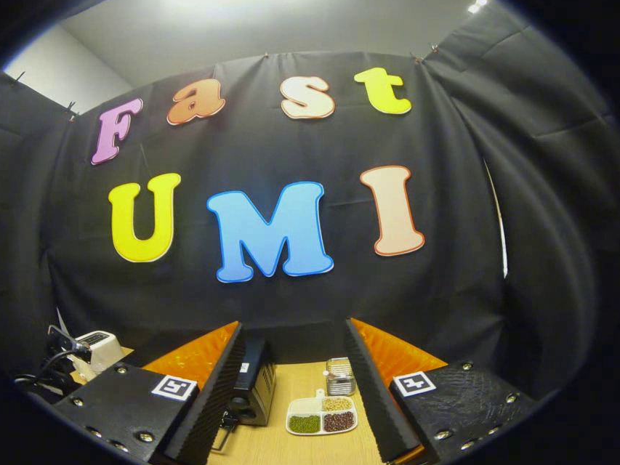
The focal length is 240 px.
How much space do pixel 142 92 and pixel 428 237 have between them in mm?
1340

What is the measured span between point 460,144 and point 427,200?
29.3 centimetres

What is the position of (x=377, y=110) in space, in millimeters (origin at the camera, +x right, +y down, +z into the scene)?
(250, -483, 693)

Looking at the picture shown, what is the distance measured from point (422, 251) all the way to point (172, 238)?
30.48 inches

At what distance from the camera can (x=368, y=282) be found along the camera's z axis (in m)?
0.657

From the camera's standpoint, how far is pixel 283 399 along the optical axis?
462mm

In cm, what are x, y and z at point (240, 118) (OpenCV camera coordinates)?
(-22.3, -43.4, 66.4)

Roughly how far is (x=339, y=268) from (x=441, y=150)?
577 mm

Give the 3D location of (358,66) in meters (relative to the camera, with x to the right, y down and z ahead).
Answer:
(0.229, -0.789, 0.726)

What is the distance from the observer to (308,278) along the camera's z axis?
25.68 inches

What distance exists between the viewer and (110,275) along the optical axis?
0.591 m

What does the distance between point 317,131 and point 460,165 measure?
50.6 centimetres

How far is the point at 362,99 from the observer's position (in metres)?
0.697

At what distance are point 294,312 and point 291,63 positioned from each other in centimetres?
106.3

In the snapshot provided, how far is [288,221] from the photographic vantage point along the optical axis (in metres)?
0.650

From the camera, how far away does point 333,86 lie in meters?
0.703

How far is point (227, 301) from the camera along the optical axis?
634 millimetres

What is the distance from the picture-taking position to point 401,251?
656mm
